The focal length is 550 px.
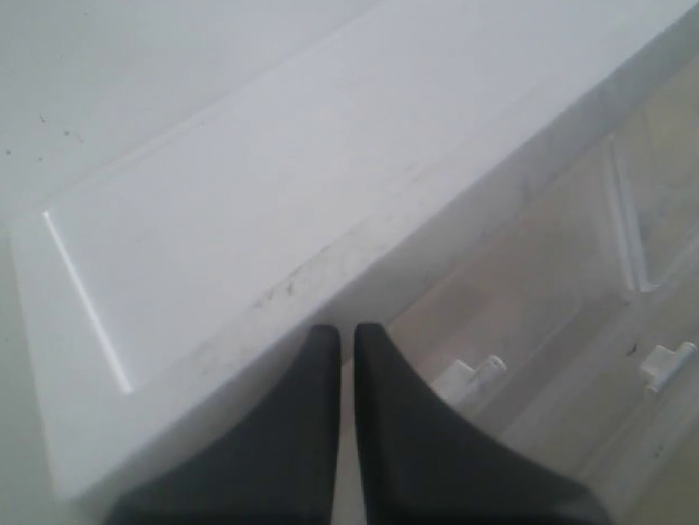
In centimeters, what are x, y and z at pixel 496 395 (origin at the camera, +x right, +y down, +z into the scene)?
(4.7, 4.3, 18.0)

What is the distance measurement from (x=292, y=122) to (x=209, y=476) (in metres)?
0.217

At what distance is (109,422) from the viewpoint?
0.117 metres

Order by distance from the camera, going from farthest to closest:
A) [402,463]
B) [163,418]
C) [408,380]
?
[163,418] → [408,380] → [402,463]

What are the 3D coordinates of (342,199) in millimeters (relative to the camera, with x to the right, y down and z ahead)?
(-2, -22, 186)

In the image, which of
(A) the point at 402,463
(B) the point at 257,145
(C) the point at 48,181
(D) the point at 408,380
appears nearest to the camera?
(A) the point at 402,463

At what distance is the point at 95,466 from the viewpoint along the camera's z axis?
108mm

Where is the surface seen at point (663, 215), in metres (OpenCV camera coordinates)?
(0.117, -0.018, 0.206)

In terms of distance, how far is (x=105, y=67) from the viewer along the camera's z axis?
29.7cm

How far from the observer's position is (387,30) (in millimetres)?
320

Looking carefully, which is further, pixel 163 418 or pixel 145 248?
pixel 145 248

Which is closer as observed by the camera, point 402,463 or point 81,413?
point 402,463

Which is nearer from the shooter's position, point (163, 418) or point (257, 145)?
point (163, 418)

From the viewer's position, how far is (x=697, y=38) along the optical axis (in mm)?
176

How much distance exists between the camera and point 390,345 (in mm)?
105

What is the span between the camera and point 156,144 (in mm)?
311

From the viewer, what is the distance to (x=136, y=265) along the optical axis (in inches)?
7.75

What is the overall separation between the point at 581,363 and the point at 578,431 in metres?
0.031

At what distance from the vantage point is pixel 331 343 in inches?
4.11

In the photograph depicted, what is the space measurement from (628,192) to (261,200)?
13.0 centimetres

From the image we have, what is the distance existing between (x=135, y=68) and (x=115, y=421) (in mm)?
247

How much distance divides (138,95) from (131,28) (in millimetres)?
35
